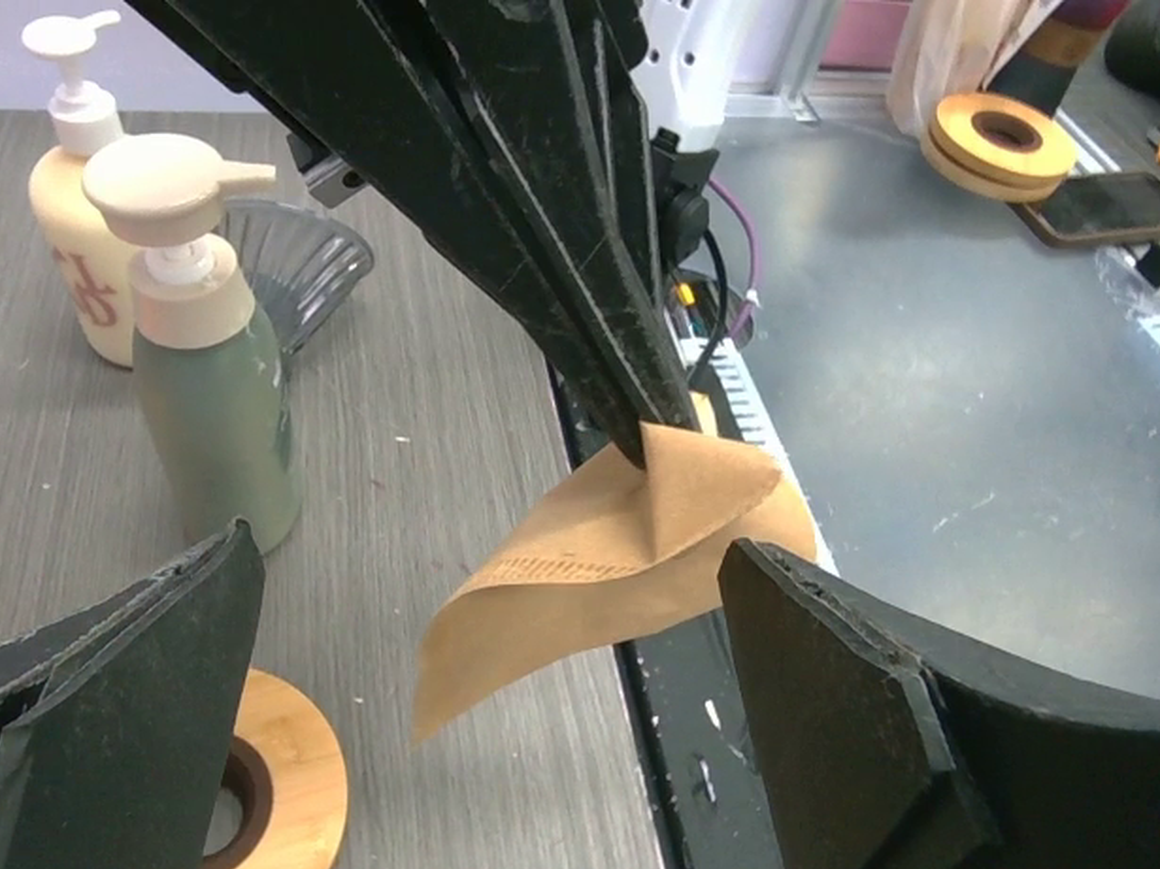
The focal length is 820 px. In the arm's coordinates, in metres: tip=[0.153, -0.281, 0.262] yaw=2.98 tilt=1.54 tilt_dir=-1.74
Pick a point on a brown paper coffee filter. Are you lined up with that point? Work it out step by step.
Brown paper coffee filter: at (598, 573)
Where the gripper would land if it went straight down: (495, 554)
Offset right in the picture ~ 0.015 m
Offset up in the picture ~ -0.013 m
Picture right, in the arm's axes = (cos(yaw), sin(yaw)) = (cos(2.98), sin(2.98)) = (-0.987, 0.161)
Picture up, in the arm's axes = (-sin(yaw), cos(yaw)) = (-0.161, -0.987)
Move = offset right * picture right + offset up * picture up = 0.015 * (-0.987, 0.161) + (-0.013) * (-0.161, -0.987) = (-0.013, 0.015) m
Goal = tip + move = (0.153, -0.281) + (-0.013, 0.015) = (0.140, -0.266) m
Length of the move = sqrt((-0.013)**2 + 0.015**2) = 0.01985 m
Lined up (within 0.02 m)? 0.01985 < 0.02, so yes
